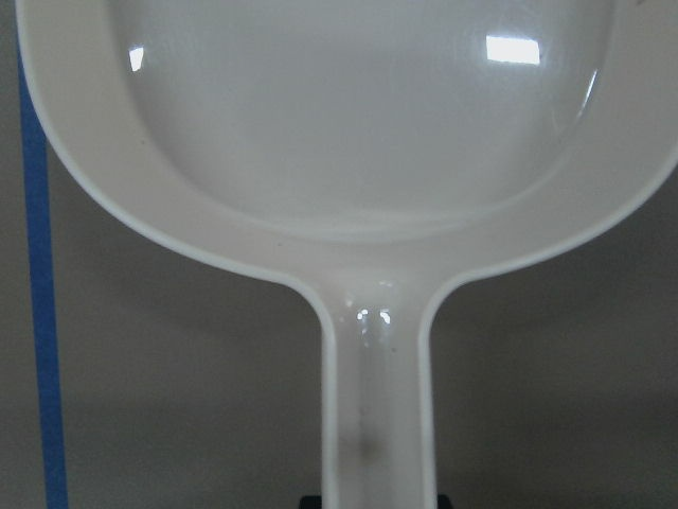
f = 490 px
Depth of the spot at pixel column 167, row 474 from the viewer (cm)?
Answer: 22.7 cm
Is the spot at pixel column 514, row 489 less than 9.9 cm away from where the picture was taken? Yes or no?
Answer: no
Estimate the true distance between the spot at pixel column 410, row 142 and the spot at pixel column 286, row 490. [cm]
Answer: 16.6 cm
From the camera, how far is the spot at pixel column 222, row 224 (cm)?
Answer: 18.7 cm
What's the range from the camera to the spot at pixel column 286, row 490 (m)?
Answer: 0.229 m
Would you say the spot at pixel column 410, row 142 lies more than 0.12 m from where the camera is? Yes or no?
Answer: yes
